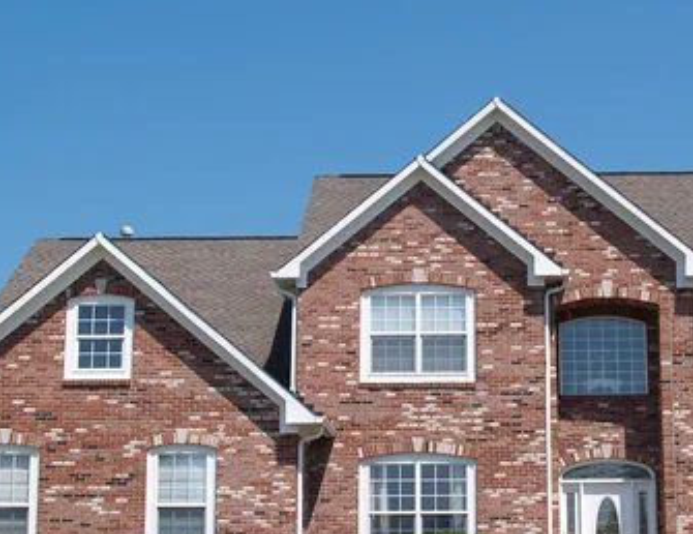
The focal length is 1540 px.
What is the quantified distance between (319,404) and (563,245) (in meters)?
5.63

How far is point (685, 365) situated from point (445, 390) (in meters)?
4.64

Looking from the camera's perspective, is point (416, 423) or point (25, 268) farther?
point (25, 268)

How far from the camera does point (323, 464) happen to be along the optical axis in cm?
2817

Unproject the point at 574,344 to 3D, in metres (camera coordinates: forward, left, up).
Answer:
(29.70, -4.42, -1.51)

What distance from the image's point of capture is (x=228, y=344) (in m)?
27.4

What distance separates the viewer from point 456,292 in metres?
28.6

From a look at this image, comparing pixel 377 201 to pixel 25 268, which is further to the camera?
pixel 25 268

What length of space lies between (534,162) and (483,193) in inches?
46.8

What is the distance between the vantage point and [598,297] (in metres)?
28.9

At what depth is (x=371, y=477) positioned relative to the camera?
28209 mm

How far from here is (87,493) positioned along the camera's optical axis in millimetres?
27344

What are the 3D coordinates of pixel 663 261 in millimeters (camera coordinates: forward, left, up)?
(28978, -6021, 98)

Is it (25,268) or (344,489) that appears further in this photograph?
(25,268)

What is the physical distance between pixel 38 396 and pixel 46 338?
1.05m

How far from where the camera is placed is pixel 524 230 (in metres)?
29.7

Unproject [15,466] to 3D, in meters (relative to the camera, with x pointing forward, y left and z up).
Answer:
(27.65, 5.85, -3.54)

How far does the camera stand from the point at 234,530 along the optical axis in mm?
26944

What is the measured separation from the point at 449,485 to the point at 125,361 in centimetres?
630

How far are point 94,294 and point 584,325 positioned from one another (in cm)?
937

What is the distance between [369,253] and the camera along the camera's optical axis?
28789 mm
